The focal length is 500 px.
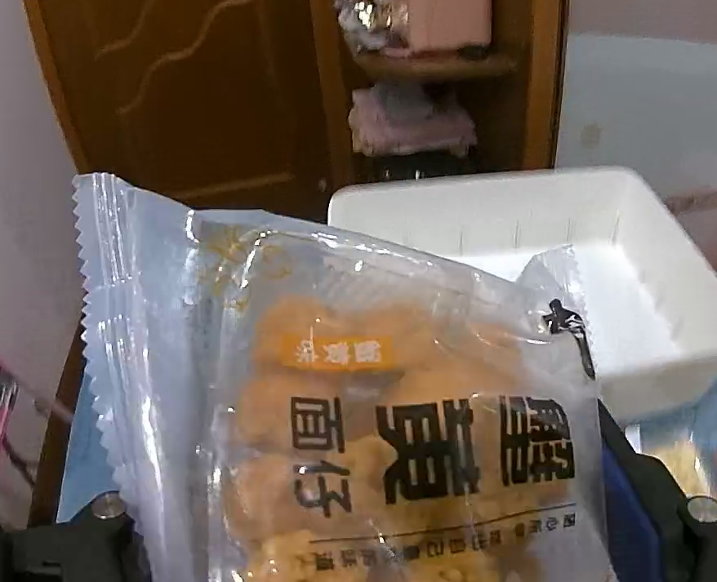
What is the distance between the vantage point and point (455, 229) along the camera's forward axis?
506mm

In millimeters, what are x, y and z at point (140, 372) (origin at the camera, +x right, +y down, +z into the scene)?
(-40, 15, 84)

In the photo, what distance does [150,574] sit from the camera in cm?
6.9

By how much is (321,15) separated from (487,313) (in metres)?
1.415

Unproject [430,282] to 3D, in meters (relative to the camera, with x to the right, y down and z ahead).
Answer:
(0.015, -0.002, 0.101)

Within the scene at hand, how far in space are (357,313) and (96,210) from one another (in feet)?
0.187

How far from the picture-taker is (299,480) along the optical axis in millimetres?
79

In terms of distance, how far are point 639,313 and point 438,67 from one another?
0.656 m

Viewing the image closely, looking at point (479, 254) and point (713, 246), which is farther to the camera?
point (713, 246)

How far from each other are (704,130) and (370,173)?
2.829 feet

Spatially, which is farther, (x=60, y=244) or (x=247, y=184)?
(x=247, y=184)

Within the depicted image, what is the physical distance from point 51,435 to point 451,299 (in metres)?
1.349

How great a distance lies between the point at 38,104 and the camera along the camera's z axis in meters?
1.211

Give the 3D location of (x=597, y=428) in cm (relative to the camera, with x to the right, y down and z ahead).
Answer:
(4.8, 2.8, 9.1)

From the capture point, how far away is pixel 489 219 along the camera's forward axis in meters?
0.497

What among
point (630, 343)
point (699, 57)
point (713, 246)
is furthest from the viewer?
point (713, 246)

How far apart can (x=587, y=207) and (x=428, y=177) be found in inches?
29.80

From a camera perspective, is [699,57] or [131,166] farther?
[131,166]

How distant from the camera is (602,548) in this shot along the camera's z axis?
81mm

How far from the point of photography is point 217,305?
0.305 ft

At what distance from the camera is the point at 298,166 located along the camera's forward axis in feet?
5.295

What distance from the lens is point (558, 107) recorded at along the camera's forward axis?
88.6 centimetres

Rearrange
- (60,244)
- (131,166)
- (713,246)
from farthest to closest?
(131,166) → (60,244) → (713,246)
